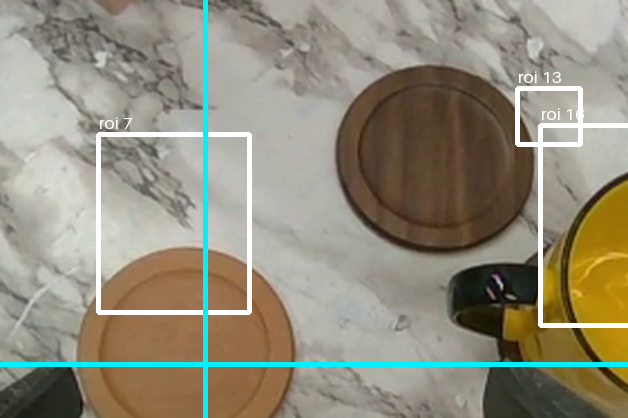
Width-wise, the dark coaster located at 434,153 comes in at 8.9 centimetres.
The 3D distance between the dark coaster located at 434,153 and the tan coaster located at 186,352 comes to 14.1 centimetres.
